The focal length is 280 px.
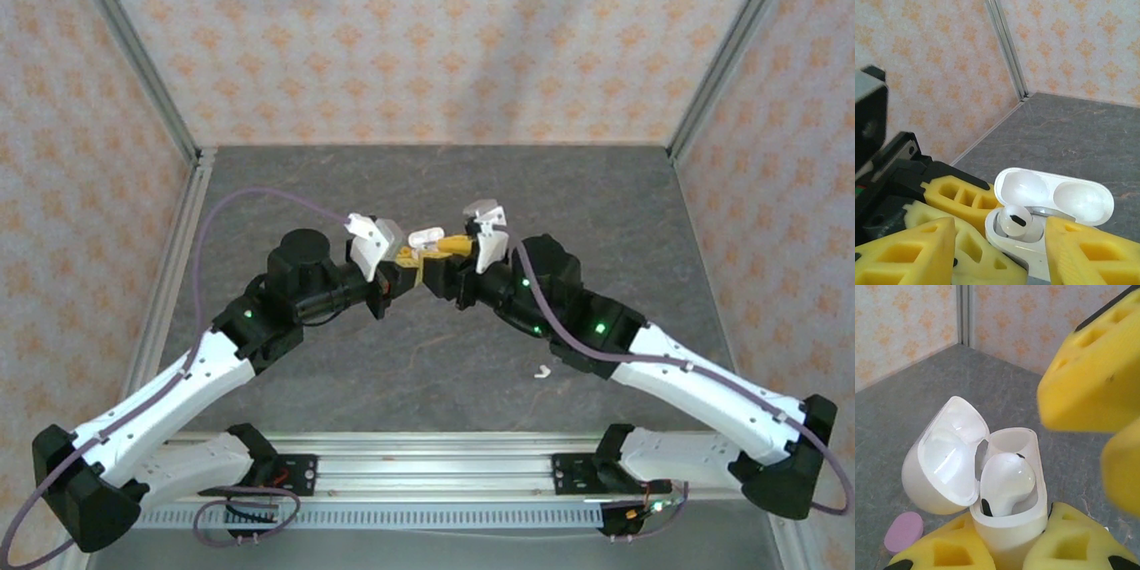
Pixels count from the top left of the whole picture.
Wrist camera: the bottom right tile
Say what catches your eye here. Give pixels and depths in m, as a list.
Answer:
- white charging case [1006, 523]: 0.068 m

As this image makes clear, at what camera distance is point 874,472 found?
0.48m

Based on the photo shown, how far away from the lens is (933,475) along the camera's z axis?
6.7cm

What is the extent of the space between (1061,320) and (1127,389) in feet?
2.21

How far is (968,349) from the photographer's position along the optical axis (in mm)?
843

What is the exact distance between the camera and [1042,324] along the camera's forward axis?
73.3 cm

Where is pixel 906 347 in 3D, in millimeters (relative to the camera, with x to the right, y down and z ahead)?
(-239, -210, 731)

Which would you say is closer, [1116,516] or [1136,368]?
[1136,368]

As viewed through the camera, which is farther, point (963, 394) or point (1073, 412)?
point (963, 394)

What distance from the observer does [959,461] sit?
0.268ft

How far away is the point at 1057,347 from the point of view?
74.3 centimetres

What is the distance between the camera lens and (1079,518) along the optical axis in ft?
0.26

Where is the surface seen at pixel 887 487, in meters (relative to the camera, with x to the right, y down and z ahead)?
(-0.180, 0.098, 0.460)

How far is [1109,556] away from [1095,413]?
4.6 cm

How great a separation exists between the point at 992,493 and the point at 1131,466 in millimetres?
37

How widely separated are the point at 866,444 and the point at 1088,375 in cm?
52.3

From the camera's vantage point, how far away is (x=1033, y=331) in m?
0.76

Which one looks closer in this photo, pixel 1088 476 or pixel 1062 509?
pixel 1062 509
